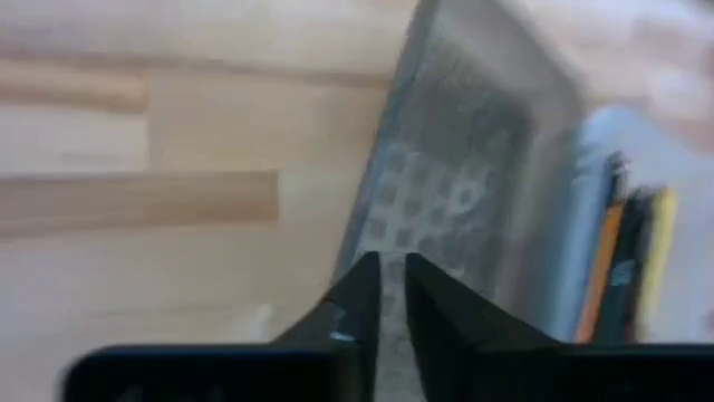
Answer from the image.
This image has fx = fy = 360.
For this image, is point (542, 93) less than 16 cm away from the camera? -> nope
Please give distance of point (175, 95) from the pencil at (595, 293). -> It's about 27.3 cm.
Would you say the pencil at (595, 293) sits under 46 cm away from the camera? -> yep
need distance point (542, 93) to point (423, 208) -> I get 12.4 cm.
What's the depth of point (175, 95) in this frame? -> 15.0 cm, roughly.
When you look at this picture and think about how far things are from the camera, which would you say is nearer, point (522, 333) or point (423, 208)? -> Closer: point (522, 333)
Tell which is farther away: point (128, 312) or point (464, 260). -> Looks like point (464, 260).
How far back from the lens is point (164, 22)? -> About 14.9 cm.
